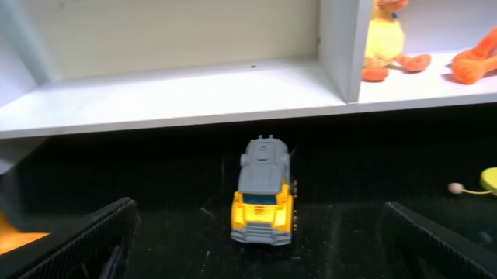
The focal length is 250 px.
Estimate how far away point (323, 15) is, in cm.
38.6
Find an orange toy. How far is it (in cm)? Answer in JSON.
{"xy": [475, 62], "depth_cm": 27.4}
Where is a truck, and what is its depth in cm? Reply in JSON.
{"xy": [262, 213], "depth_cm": 23.8}
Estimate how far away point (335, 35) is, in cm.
32.6
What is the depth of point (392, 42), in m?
0.322
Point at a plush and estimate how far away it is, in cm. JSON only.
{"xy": [385, 35], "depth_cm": 32.1}
